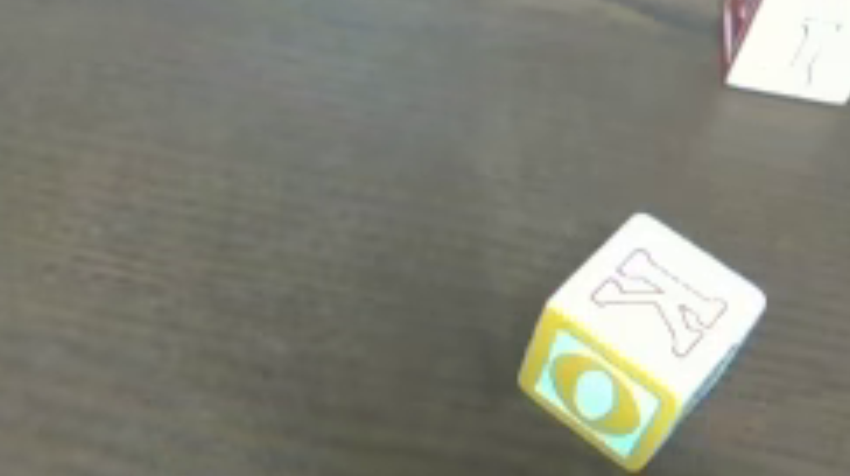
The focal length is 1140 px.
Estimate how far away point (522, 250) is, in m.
0.24
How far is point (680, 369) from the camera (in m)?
0.20
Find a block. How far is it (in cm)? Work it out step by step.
Pixel: (648, 320)
Edge pixels: (570, 424), (700, 250)
Size in the image = √((700 - 570)² + (424 - 250)²) = 217 px
Physical size ≈ 4.0 cm
Depth = focal length × physical size / size in the image = 1140 × 4.0 / 217 = 21.0 cm
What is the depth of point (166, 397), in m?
0.22
